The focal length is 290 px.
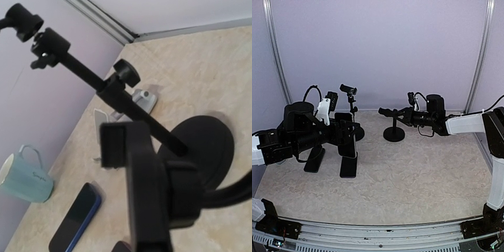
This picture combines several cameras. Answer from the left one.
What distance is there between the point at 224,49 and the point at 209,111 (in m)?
0.106

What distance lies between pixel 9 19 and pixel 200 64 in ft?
0.988

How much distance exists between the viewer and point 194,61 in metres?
0.460

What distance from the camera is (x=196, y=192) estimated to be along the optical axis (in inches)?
4.18

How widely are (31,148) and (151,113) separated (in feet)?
1.180

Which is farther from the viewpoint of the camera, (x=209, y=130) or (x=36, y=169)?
(x=36, y=169)

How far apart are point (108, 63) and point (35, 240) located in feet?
1.588

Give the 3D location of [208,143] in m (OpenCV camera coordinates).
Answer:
(0.093, 0.020, 0.324)

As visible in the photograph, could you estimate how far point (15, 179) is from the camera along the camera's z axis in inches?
22.67

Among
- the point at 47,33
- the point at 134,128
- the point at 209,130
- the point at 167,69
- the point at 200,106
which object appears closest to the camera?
the point at 134,128

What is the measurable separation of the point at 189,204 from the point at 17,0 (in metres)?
0.705

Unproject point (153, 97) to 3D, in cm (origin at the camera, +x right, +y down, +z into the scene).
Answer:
(4.6, -4.7, 48.4)

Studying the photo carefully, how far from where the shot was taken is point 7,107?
68.8cm

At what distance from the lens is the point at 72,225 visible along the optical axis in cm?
47.5

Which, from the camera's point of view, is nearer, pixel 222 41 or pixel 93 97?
pixel 222 41

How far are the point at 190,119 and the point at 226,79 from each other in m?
0.076

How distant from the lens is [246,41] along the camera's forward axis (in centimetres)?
38.3

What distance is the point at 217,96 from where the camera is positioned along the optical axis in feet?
1.233

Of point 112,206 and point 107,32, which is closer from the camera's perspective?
point 112,206

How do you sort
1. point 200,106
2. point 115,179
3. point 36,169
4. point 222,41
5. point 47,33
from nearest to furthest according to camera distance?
point 47,33, point 200,106, point 222,41, point 115,179, point 36,169

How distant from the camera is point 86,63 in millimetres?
763

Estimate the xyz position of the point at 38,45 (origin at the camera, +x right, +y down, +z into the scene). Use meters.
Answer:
(-0.074, -0.068, 0.238)

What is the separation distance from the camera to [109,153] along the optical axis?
0.138 meters
